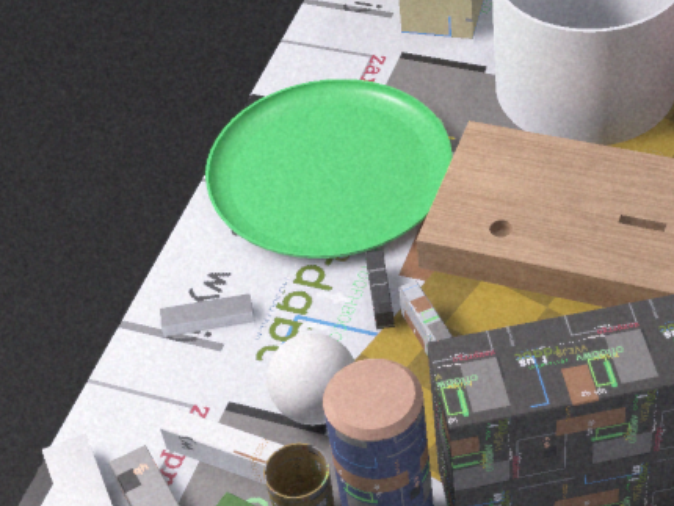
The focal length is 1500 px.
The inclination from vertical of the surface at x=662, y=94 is 1°.
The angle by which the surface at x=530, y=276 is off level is 90°.
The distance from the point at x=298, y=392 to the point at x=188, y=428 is 74 millimeters.
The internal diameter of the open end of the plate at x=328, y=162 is 172 millimeters.
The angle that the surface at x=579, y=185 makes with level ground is 0°.
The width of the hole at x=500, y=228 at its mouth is 15 millimeters.
